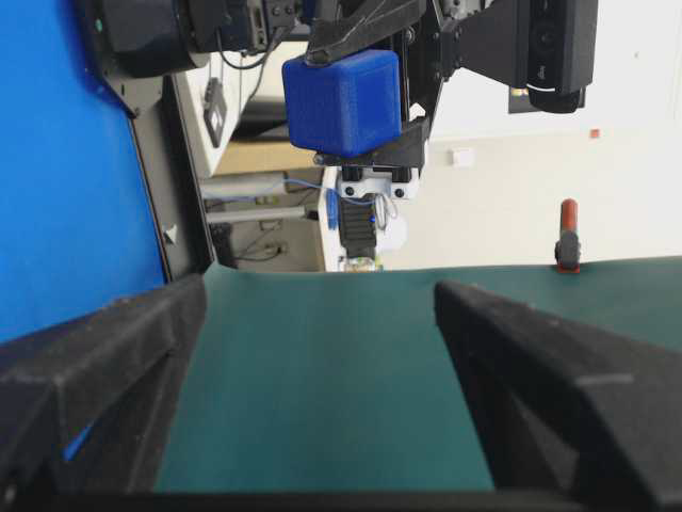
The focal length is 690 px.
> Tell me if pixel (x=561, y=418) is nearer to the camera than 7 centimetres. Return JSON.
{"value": false}
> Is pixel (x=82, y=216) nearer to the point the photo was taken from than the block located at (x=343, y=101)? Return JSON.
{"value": false}
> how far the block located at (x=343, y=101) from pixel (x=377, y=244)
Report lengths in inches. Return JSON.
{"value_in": 89.6}
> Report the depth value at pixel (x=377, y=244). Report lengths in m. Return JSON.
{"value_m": 2.562}
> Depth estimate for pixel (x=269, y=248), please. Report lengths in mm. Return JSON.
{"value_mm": 2975}
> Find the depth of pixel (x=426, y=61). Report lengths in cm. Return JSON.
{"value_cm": 38.6}
